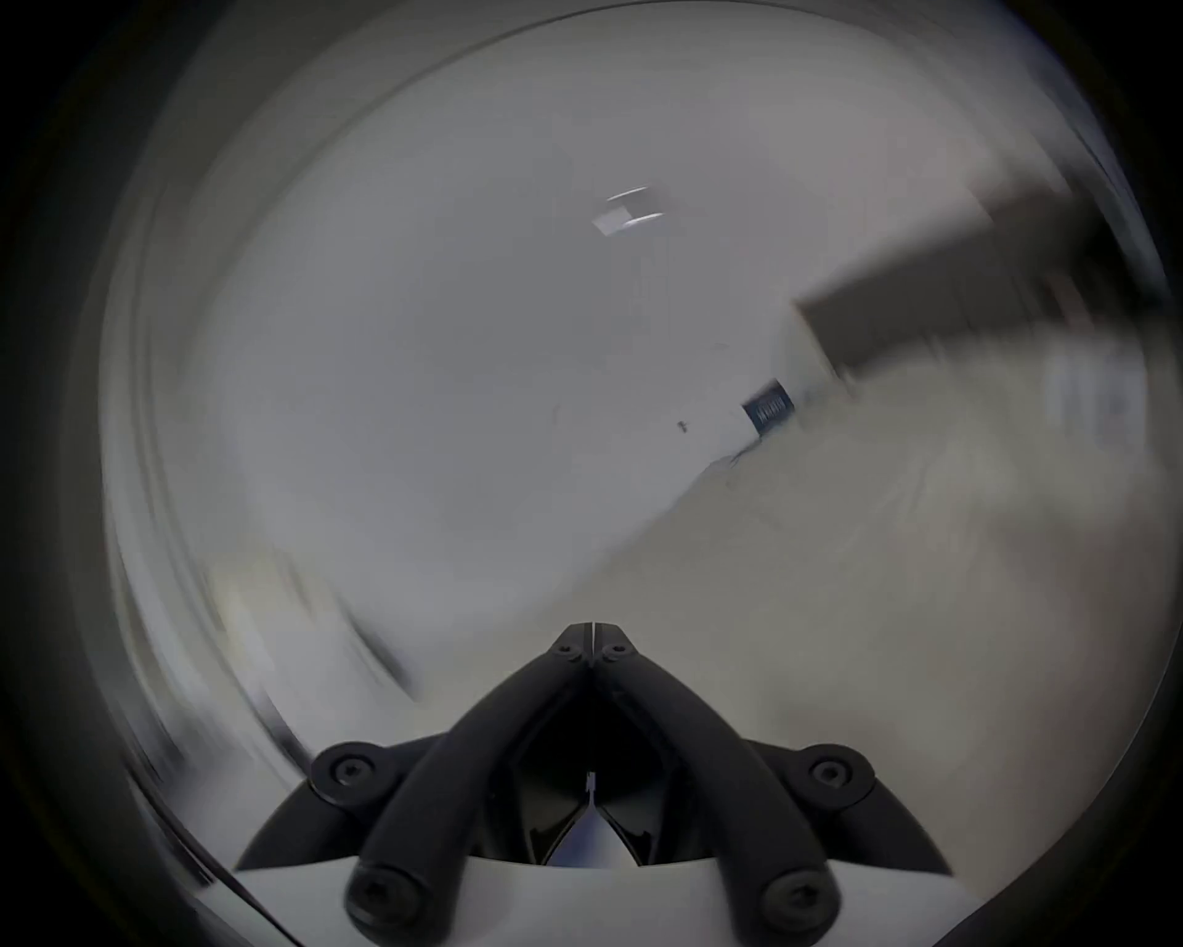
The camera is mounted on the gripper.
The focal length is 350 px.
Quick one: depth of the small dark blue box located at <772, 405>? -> around 112.7 centimetres
